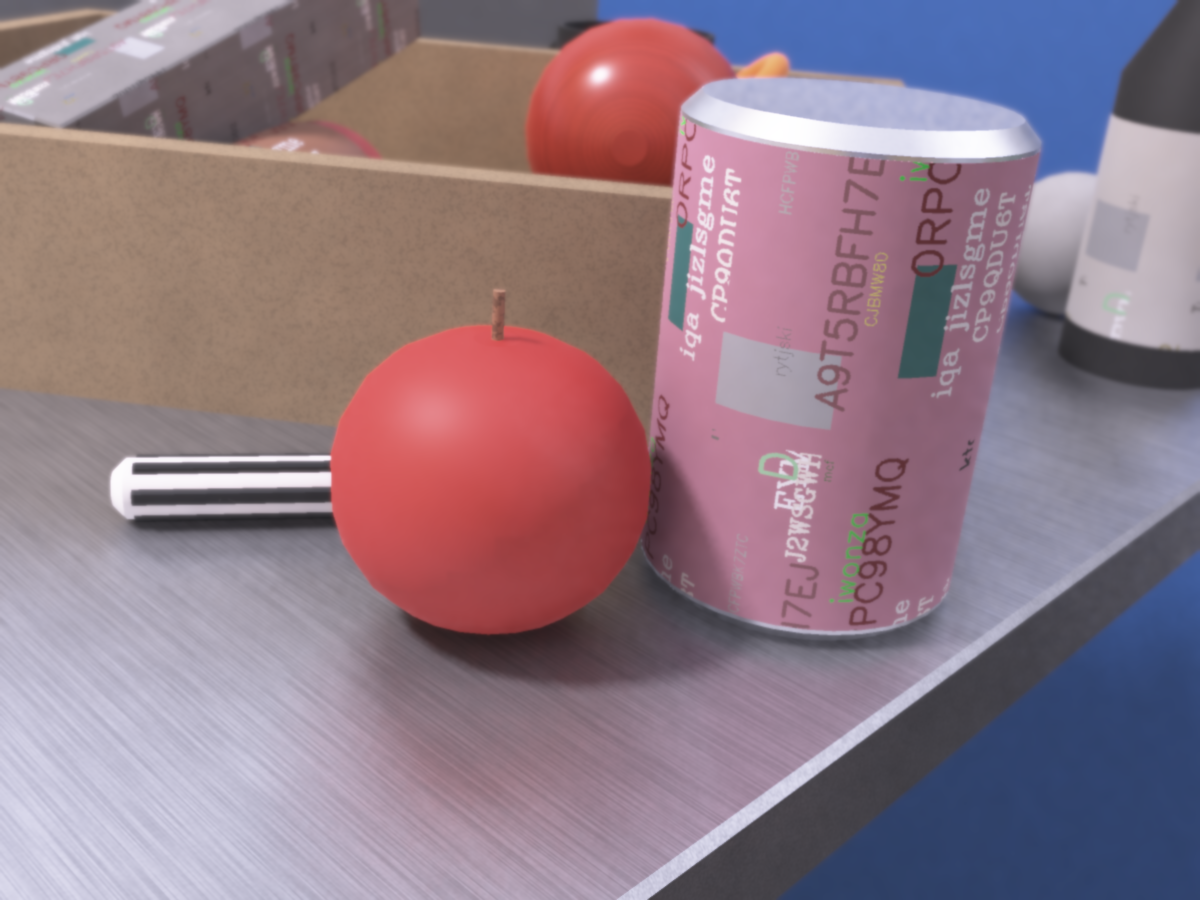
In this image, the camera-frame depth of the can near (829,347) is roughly 24.4 centimeters.
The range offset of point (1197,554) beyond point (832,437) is 62.9 centimeters.
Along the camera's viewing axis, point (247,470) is 30.0 centimeters out.
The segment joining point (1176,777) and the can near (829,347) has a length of 83.1 centimeters.
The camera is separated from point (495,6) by 399.3 centimeters.
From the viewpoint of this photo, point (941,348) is 24.7 centimeters away.
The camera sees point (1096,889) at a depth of 100.4 centimeters.
